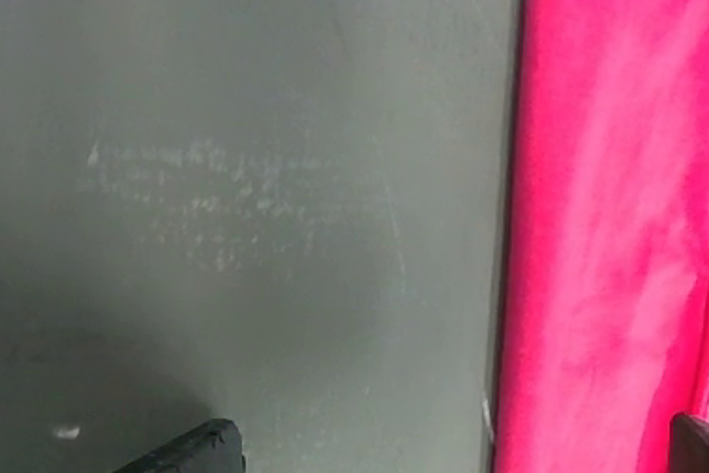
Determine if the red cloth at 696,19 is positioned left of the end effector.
no
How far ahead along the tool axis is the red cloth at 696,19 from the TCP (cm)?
14 cm
